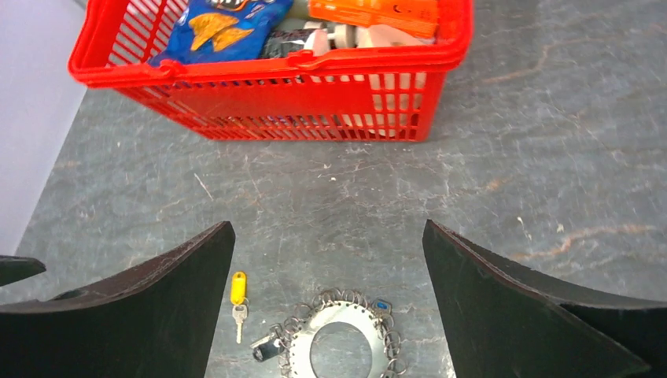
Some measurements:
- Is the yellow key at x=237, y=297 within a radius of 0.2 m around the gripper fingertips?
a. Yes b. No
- b
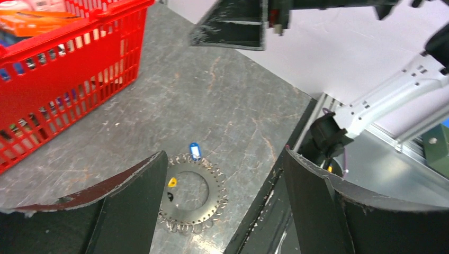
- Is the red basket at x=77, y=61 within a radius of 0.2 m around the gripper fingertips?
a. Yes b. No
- b
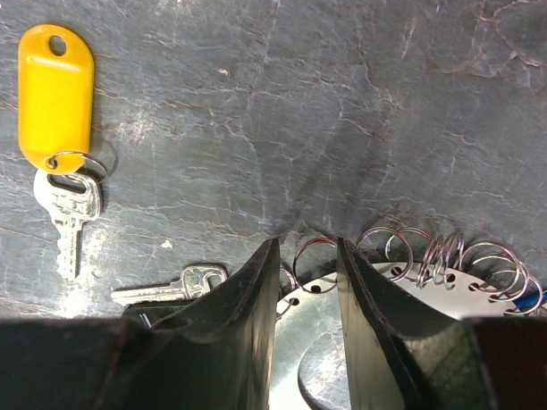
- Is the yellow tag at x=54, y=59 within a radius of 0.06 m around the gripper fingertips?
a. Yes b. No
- b
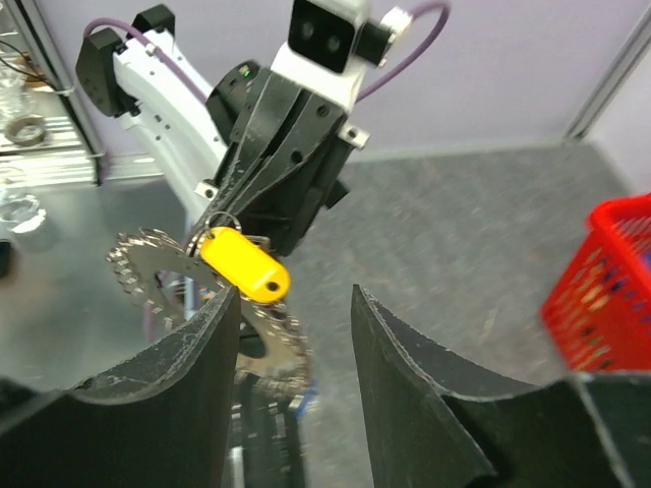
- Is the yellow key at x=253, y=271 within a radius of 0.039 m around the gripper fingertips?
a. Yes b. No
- b
